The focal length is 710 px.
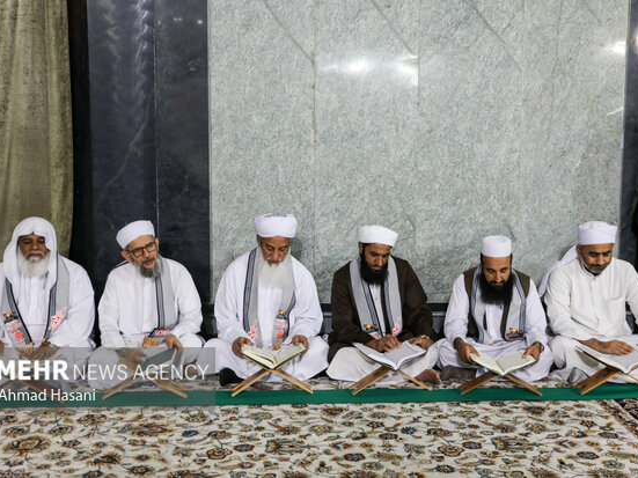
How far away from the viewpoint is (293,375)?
14.6ft

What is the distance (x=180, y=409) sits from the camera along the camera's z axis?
388cm

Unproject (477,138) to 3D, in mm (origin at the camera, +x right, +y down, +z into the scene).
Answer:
(1210, -768, 5456)

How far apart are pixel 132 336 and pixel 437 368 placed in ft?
6.57

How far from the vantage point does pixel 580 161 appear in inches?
217

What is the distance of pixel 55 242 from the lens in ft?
14.9

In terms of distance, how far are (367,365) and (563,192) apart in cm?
225

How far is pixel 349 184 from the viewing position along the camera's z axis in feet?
17.9

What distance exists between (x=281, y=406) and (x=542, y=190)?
2804 mm

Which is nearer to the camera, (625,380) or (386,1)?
(625,380)

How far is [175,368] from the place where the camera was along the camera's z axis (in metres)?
4.23

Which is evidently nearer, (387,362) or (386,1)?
(387,362)

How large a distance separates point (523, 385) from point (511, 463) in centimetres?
102

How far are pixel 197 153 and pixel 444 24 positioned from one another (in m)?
2.08

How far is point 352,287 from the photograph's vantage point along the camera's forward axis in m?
4.77

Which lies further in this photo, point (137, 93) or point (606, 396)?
point (137, 93)

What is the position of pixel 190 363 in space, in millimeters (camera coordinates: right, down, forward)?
(-806, 785, 4482)

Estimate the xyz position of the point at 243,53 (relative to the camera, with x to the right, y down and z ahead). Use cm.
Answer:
(-56, -138, 531)

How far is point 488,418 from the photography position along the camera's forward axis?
379 centimetres

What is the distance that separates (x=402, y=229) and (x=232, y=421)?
234cm

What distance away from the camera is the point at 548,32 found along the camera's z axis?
539 cm
